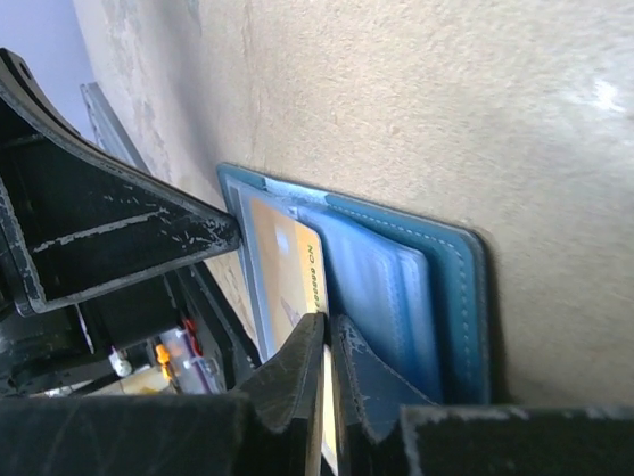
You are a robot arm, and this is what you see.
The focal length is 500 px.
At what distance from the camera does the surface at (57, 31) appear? about 50.8 cm
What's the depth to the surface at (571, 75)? about 6.7 cm
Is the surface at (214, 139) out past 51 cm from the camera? nope
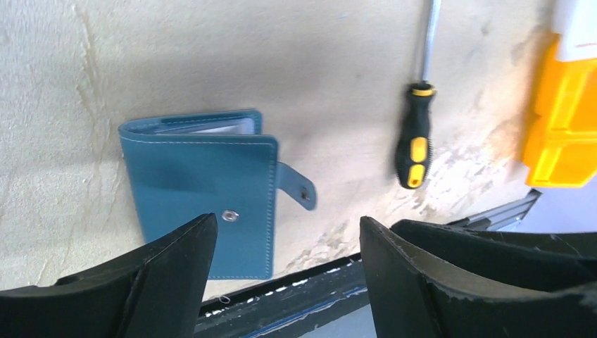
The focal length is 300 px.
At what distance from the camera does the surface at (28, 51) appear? about 11.8 cm
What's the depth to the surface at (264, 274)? about 19.4 cm
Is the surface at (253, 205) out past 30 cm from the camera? nope
